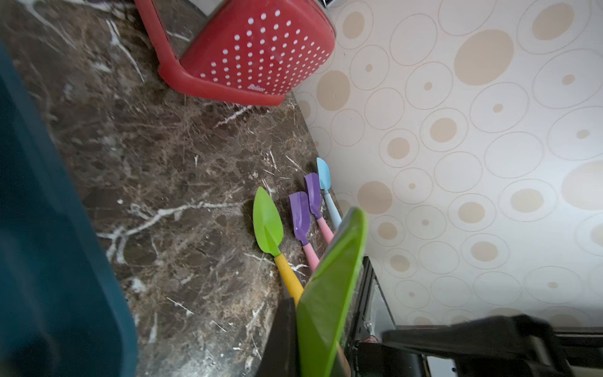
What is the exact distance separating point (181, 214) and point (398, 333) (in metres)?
0.24

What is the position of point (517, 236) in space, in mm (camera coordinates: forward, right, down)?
(552, 574, 119)

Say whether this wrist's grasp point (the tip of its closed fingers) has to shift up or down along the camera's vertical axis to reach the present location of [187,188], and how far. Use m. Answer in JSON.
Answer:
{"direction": "up", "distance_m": 0.050}

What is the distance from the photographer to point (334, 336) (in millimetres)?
61

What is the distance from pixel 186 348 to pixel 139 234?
119 mm

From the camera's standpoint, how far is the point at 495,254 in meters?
0.58

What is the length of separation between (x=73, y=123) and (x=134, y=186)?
0.231 feet

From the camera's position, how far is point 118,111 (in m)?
0.23

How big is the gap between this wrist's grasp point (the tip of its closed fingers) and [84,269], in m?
0.13

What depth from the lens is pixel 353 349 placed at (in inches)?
17.91

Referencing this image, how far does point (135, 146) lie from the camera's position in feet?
0.76

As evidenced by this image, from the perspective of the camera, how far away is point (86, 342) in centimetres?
13.4

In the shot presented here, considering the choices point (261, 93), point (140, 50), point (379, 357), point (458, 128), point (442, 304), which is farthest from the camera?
point (442, 304)

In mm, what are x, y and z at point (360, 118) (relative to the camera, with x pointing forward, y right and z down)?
(632, 183, -195)

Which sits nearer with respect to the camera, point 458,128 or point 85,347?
point 85,347

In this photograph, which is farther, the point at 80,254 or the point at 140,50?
the point at 140,50

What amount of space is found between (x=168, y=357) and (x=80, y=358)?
0.277ft

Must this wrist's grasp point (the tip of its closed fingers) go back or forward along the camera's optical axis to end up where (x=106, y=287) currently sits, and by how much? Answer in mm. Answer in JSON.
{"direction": "forward", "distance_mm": 33}

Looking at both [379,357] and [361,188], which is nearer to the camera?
[379,357]

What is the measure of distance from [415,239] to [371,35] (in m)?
0.57

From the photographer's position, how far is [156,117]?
0.854 feet

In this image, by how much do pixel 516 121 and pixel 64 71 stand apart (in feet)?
2.59

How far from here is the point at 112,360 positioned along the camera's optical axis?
0.414 feet

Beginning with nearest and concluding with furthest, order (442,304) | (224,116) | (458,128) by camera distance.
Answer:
(224,116) → (458,128) → (442,304)

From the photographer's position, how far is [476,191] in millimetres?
562

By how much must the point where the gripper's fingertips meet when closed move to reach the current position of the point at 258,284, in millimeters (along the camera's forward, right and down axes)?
(220, -61, 83)

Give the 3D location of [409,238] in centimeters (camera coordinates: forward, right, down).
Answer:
(67.1, 35.1, 15.1)
